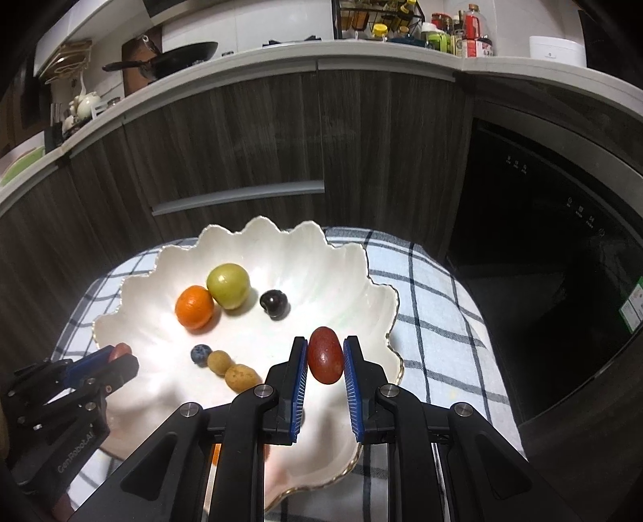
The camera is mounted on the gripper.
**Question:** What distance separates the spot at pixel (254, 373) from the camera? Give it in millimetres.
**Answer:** 180 mm

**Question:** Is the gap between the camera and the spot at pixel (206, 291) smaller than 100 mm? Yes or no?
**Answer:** no

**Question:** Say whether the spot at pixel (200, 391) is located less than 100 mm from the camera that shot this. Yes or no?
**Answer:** no

